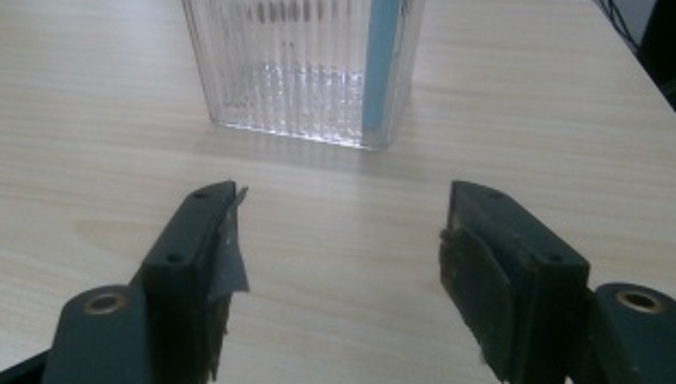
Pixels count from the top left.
Operator: How much further from the camera does the blue toothbrush at (384, 22) appear to be than pixel (668, 302)?
Robot: 0.123 m
Operator: how far away is pixel (62, 99) from the blue toothbrush at (384, 22)
Robot: 0.204 m
Operator: Pixel (598, 75) or pixel (365, 315), farther from camera?
Robot: pixel (598, 75)
Operator: Under 0.03 m from the camera, pixel (208, 332)?
Robot: no
Operator: what is distance between pixel (365, 315) and pixel (509, 188)
Robot: 0.094 m
Operator: Estimate the distance between the camera and pixel (509, 188).
Robot: 0.216 m
